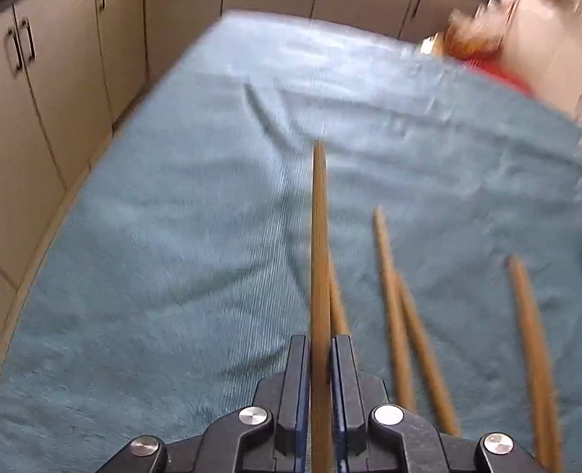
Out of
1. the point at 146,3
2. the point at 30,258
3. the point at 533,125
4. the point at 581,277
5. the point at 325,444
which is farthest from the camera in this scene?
the point at 146,3

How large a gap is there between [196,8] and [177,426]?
1538 mm

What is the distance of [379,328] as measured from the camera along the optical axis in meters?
0.187

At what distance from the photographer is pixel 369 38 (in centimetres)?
46.4

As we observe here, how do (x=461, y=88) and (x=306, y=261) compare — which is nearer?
(x=306, y=261)

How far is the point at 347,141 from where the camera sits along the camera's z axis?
28.7cm

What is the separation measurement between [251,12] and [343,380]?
1499 mm

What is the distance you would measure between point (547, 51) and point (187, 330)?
1.168 metres

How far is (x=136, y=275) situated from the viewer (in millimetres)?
185

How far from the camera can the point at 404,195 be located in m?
0.257

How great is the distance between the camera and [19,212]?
799mm

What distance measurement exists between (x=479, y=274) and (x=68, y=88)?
121.0 cm

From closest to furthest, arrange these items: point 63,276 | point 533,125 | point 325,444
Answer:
point 325,444, point 63,276, point 533,125

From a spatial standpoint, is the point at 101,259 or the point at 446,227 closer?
the point at 101,259

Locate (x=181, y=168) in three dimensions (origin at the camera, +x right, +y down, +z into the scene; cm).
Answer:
(-7.8, -4.9, 24.1)

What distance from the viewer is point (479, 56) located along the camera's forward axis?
3.357 feet

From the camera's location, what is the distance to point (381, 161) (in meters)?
0.278

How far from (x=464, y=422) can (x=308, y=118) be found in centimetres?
26.3

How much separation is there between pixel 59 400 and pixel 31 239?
1.020m

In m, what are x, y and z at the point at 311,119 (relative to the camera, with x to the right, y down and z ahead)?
(0.017, -0.103, 0.299)

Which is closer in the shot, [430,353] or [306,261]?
[430,353]

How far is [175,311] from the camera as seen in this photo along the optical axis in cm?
17.7

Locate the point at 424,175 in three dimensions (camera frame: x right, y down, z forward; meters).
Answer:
(0.111, -0.052, 0.277)
